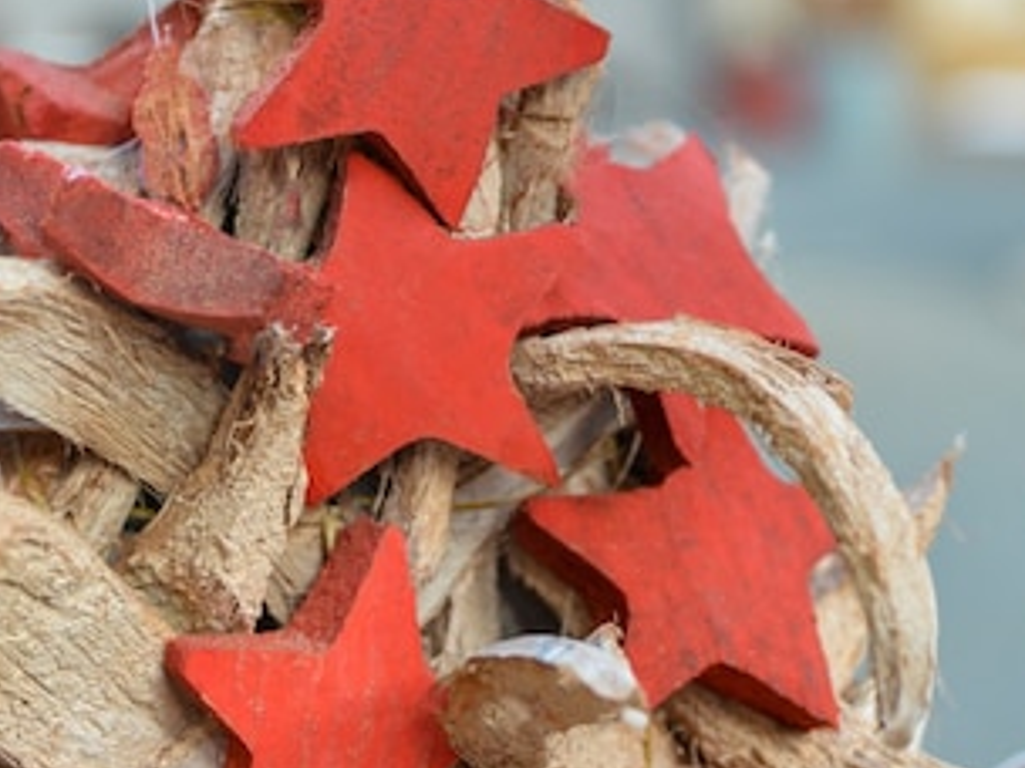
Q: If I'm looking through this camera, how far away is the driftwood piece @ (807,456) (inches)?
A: 23.4
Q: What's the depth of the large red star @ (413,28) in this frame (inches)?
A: 24.2
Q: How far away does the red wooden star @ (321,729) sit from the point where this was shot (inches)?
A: 23.3
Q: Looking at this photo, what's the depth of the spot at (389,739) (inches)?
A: 23.7
